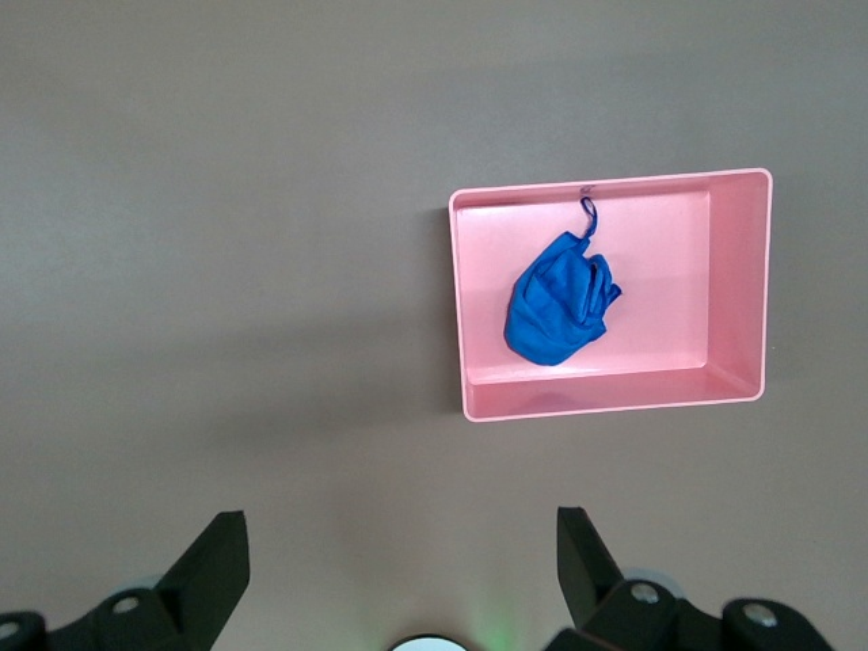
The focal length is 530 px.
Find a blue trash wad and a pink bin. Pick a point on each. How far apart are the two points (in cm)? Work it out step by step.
Blue trash wad: pixel (560, 312), depth ~ 60.7 cm
Pink bin: pixel (741, 292), depth ~ 57.0 cm
Offset in the image plane ~ 19.1 cm
Depth offset = 60.7 - 57.0 = 3.7 cm
Straight-line distance = sqrt(offset in the image plane**2 + depth offset**2) = sqrt(19.1**2 + 3.7**2) = 19.5 cm
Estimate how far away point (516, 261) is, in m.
0.623
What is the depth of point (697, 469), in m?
0.673
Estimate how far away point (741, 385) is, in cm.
57.3
